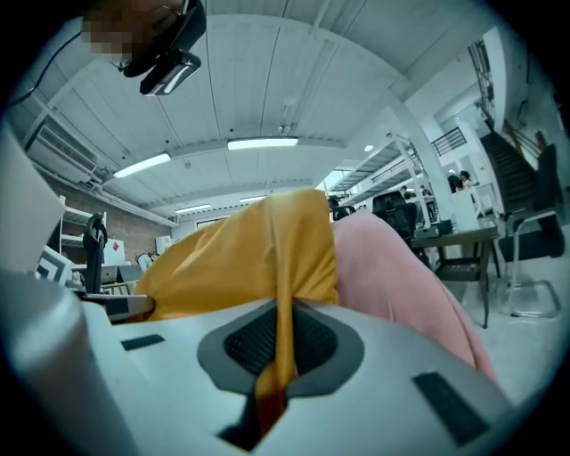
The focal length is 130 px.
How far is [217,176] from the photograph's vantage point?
3040 mm

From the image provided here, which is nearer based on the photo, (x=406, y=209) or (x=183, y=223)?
(x=406, y=209)

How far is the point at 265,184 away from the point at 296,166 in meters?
1.10

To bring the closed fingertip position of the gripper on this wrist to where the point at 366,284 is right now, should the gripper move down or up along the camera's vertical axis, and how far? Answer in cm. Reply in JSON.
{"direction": "down", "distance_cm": 2.6}

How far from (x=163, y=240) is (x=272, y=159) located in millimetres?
4204

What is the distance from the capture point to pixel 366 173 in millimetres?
2285

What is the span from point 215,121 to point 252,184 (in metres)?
2.31

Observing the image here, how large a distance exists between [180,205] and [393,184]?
17.380 ft

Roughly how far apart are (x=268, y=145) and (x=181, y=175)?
220.7 centimetres

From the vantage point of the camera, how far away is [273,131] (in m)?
2.11

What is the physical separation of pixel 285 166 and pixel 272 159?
1.653 feet

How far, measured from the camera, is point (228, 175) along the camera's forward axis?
309.8 cm

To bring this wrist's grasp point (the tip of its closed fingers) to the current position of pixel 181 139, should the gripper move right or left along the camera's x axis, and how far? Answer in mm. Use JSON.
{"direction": "left", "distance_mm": 1754}

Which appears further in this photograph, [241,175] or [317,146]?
[241,175]

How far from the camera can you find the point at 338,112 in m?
1.83

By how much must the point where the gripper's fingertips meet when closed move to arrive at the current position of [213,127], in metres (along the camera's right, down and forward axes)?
(-1.172, -1.702, 1.572)

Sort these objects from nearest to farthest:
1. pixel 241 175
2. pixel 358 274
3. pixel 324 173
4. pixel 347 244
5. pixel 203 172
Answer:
pixel 358 274
pixel 347 244
pixel 203 172
pixel 241 175
pixel 324 173

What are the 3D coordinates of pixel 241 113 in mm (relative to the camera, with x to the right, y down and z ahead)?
(-680, -1763, 1584)

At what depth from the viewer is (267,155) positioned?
9.018 ft

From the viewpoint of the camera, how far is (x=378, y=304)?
0.14 m

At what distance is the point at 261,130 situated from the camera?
2.02 metres

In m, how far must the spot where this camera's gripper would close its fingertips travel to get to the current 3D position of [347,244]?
0.18

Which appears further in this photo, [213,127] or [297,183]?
[297,183]

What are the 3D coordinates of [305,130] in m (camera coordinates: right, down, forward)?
(0.343, -1.925, 2.215)

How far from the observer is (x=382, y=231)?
206mm

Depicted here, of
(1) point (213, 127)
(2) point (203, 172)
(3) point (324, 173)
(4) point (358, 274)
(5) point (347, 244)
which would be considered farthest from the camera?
(3) point (324, 173)

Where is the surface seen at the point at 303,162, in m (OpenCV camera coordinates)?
(0.425, -1.798, 3.298)
